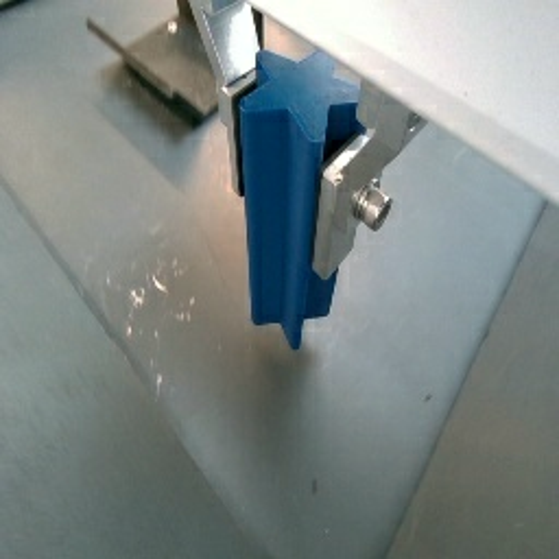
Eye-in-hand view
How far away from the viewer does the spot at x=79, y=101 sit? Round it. Measured from the camera, the spot at x=79, y=101 is 31 cm away.
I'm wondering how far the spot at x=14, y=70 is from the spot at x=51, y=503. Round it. The Euclidean distance from the spot at x=51, y=503 to the spot at x=14, y=70 measures 35 cm.
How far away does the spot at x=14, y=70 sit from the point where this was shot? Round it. In camera coordinates, the spot at x=14, y=70 has a depth of 33 cm.
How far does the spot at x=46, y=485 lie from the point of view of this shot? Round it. The camera is separated from the spot at x=46, y=485 by 13 cm.
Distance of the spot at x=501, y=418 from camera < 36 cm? Yes.
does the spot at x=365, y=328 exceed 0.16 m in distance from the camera Yes.
